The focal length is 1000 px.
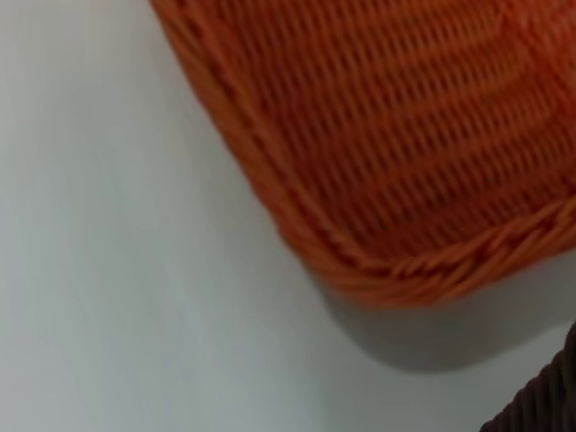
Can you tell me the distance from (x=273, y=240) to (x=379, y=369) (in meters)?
0.065

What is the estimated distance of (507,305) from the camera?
0.395 m

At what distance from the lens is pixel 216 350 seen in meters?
0.372

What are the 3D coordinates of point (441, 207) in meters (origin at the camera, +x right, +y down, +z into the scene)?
(0.062, -0.003, 0.404)

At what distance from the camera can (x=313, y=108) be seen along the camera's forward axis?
1.363 ft

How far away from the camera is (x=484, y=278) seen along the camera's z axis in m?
0.304

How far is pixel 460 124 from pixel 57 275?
174 mm

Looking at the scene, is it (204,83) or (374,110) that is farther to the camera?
(374,110)

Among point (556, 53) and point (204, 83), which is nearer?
point (204, 83)

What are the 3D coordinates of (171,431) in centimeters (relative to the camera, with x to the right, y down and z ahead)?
(-4.0, 7.5, 35.7)

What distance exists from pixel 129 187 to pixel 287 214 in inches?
4.07

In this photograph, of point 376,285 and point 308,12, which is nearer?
point 376,285

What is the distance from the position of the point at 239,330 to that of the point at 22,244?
3.31 inches

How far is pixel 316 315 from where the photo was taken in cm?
38.3

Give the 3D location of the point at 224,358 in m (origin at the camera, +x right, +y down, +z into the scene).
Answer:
(-0.023, 0.052, 0.371)

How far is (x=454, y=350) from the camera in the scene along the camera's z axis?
0.385 meters

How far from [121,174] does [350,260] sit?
0.128m

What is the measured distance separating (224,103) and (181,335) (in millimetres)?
94

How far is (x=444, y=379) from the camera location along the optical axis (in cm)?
37.9

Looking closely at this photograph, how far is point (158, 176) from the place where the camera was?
15.64 inches

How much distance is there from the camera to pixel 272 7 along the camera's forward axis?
433 millimetres
